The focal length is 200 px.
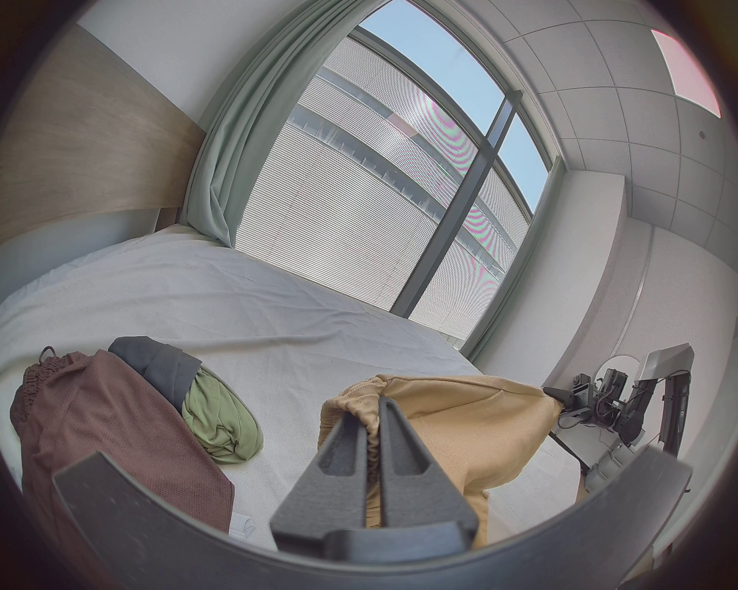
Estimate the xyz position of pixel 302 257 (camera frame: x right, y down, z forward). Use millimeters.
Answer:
(-407, -231, 1177)

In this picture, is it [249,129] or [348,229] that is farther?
[348,229]

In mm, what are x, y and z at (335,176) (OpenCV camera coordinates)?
(-197, -707, 1064)

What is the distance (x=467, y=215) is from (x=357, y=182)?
95.4cm

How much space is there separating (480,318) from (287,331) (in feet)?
6.513

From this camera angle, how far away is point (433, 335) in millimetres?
1519

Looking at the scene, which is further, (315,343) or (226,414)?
(315,343)

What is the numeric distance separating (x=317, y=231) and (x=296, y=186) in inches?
11.56

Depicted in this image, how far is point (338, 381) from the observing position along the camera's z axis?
47.3cm

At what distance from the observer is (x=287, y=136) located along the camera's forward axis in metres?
0.862

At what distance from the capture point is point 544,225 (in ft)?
5.599

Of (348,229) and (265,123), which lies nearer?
(265,123)

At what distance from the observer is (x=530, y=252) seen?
173.3cm

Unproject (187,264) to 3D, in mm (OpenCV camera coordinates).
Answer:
(-611, -106, 523)

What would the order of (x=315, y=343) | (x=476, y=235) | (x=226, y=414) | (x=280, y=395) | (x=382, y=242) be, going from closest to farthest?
(x=226, y=414), (x=280, y=395), (x=315, y=343), (x=382, y=242), (x=476, y=235)

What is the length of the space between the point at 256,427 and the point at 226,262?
2.414ft

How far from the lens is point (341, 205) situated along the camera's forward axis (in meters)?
1.153

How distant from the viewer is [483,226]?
1.592m

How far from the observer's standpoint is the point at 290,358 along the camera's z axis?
45.5 cm

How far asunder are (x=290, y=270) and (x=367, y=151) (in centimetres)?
88.8

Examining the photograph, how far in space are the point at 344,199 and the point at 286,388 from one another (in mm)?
1100

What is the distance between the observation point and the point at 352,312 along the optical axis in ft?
3.354

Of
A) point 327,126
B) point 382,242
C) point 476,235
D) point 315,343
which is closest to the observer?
point 315,343
